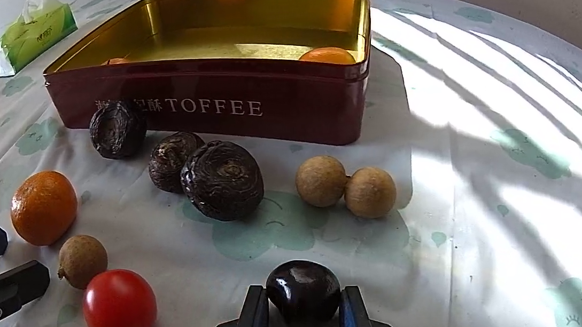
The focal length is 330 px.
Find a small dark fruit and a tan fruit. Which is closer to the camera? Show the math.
Small dark fruit: pixel (303, 289), depth ≈ 11.1 cm
Tan fruit: pixel (371, 191), depth ≈ 14.1 cm
Comparison: 11.1 < 14.1
Closer: small dark fruit
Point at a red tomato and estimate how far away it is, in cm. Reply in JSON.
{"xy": [118, 304], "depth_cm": 10.1}
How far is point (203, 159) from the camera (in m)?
0.140
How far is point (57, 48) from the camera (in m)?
0.333
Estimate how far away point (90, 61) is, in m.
0.224
